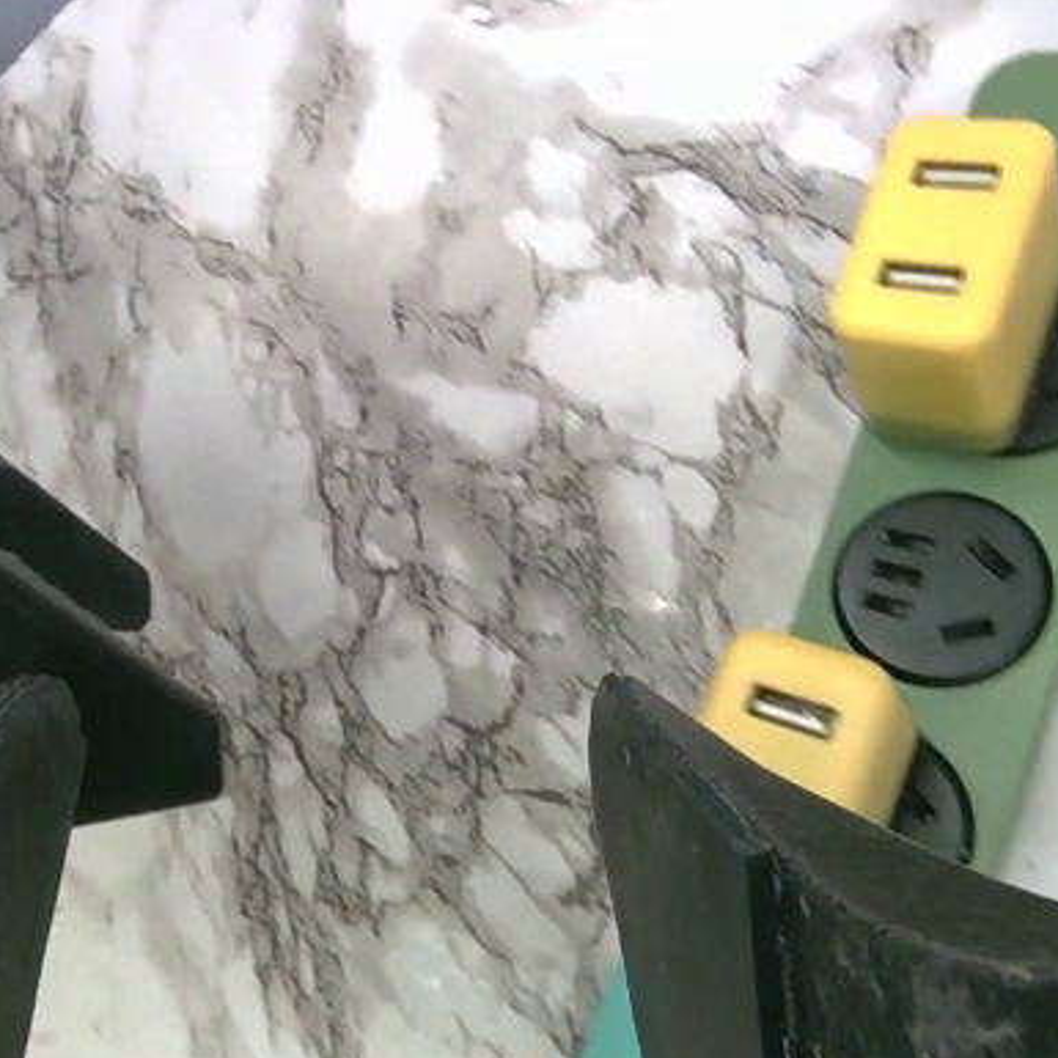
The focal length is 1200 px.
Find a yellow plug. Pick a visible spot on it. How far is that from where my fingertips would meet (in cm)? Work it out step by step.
Where the fingertips would meet: at (327, 703), depth ≈ 14.9 cm
Yellow plug: at (949, 284), depth ≈ 18.3 cm
Forward = object depth − fingertip depth = 18.3 − 14.9 = 3.4 cm
Right of the fingertips ≈ 9.5 cm
Down from the fingertips ≈ -6.0 cm
Distance = √(forward² + right² + down²) = √(3.4² + 9.5² + (-6.0)²) = 11.7 cm
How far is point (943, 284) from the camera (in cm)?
18.4
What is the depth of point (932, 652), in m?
0.211
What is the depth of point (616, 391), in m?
0.288
